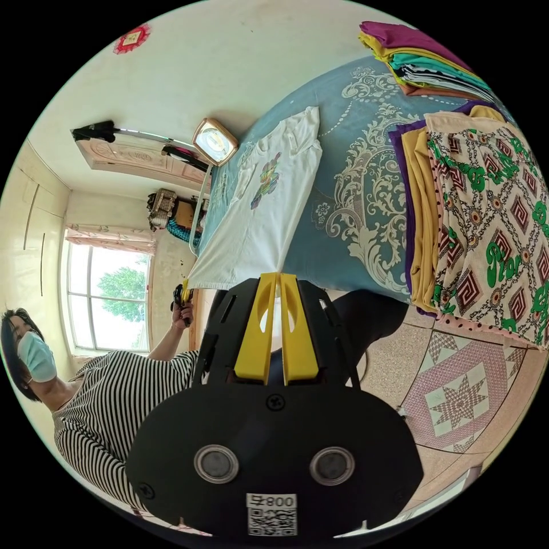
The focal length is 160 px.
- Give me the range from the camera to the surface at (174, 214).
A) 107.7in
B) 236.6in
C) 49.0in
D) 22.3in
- A)
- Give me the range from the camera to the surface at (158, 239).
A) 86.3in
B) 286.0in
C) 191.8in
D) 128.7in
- D)
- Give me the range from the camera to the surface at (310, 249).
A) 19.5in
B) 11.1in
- A)
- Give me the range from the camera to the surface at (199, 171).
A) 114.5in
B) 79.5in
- B)
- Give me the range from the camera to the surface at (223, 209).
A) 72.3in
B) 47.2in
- B)
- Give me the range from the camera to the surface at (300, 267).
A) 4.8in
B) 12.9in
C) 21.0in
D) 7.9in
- C)
